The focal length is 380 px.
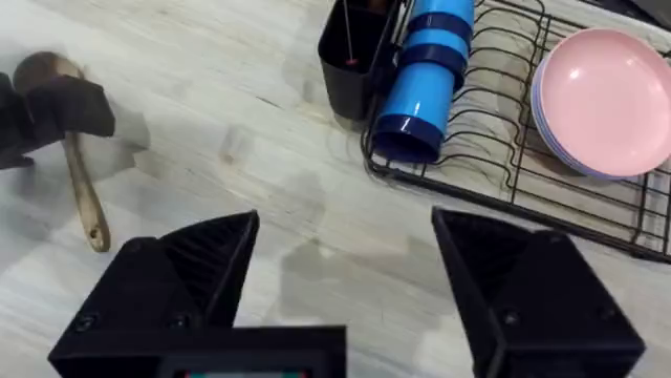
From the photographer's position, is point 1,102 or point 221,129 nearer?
point 1,102

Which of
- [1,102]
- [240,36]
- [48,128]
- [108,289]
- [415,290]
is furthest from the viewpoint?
[240,36]

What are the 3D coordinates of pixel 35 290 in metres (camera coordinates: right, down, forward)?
(-0.327, 0.114, 0.410)

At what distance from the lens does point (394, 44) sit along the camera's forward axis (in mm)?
451

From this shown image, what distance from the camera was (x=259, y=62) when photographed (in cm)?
47.7

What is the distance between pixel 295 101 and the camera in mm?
470

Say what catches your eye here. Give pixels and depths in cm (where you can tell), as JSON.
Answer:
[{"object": "spoon", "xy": [79, 184], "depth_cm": 42.6}, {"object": "tall black utensil holder", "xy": [351, 63]}, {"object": "rack", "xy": [503, 173], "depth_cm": 47.1}]

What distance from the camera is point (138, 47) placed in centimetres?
46.9

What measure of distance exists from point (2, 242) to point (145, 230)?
0.15 m

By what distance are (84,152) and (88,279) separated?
14.4 centimetres

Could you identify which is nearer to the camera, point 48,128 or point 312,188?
point 48,128

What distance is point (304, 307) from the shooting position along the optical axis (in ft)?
1.40

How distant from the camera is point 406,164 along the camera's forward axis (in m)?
0.46

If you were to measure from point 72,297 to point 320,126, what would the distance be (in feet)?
1.08

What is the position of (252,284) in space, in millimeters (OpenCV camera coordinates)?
(-98, 112, 427)

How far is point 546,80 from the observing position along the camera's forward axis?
45.0 centimetres

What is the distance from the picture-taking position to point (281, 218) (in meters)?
0.44

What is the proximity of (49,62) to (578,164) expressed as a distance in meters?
0.61
